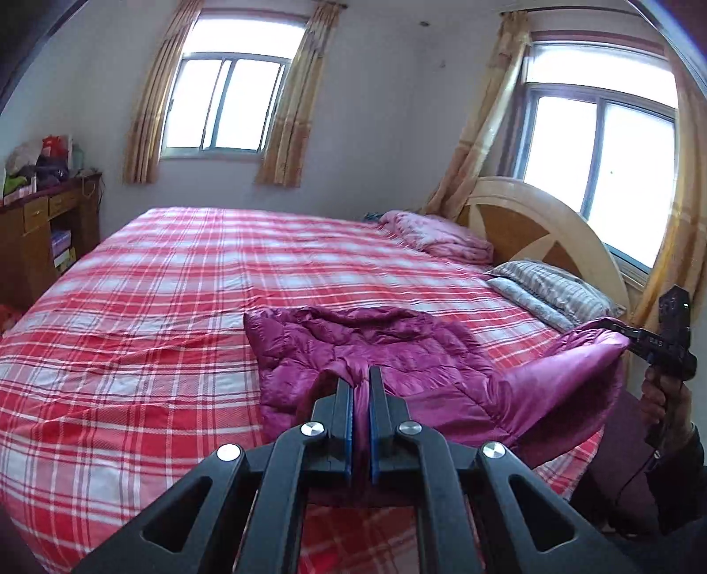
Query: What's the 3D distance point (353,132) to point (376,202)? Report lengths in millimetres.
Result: That's roughly 711 millimetres.
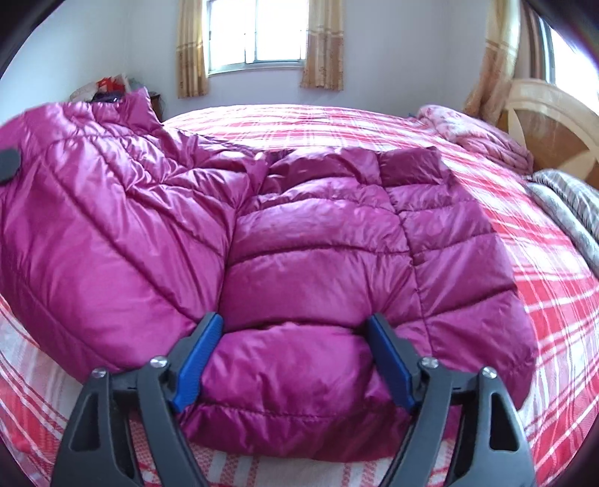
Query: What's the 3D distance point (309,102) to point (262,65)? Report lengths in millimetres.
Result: That's roughly 578 millimetres.
